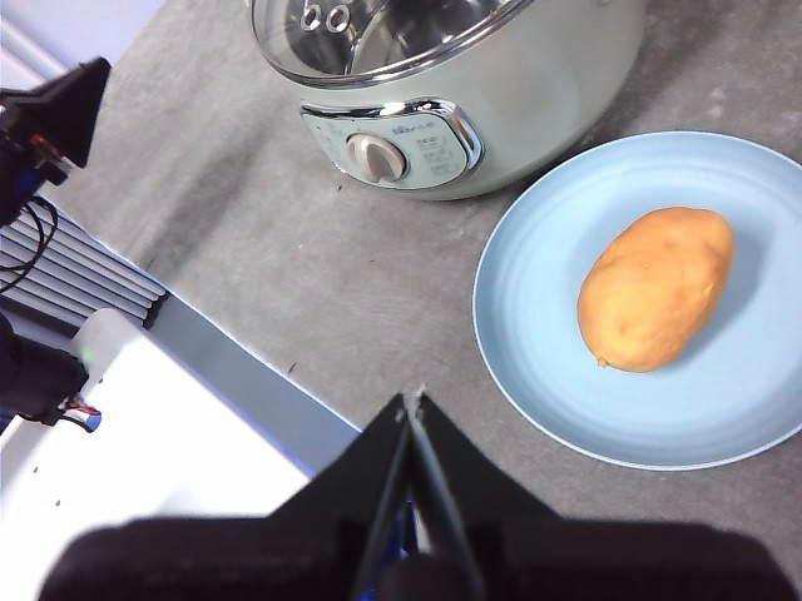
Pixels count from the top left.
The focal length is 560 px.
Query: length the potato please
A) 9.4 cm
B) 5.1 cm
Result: A)
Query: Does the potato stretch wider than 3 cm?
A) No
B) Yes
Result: B)
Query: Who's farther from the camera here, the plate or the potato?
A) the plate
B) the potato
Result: A)
